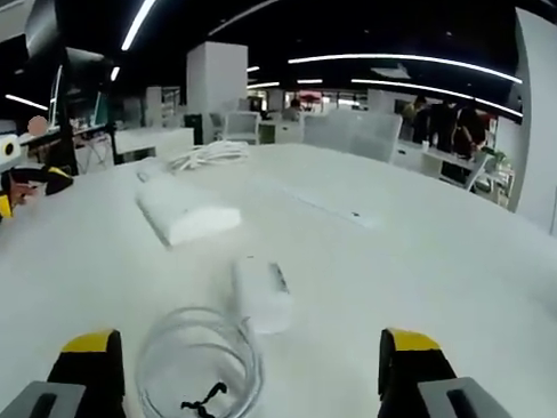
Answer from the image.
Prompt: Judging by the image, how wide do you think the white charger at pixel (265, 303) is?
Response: 33 millimetres

